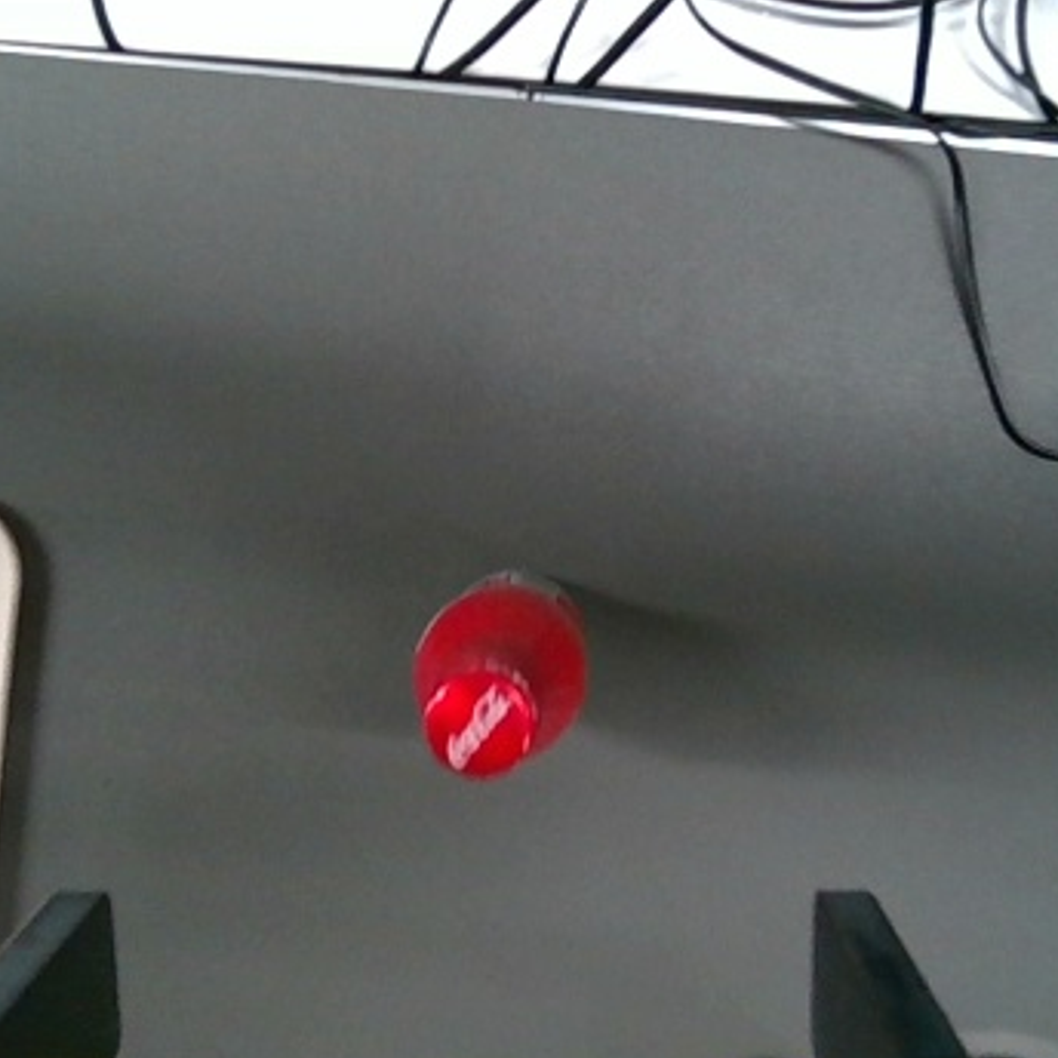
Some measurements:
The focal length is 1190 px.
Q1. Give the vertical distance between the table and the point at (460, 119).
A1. 0.0 cm

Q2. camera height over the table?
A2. 46.3 cm

